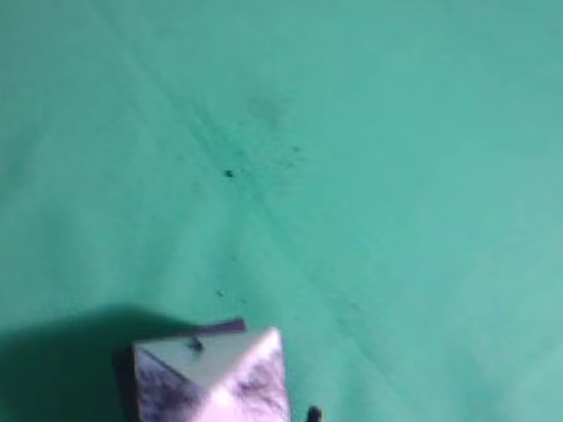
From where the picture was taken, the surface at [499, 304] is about four hundred twenty-seven millimetres away.
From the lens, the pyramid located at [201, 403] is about three hundred twenty-four millimetres away.
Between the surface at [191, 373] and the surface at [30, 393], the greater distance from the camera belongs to the surface at [30, 393].
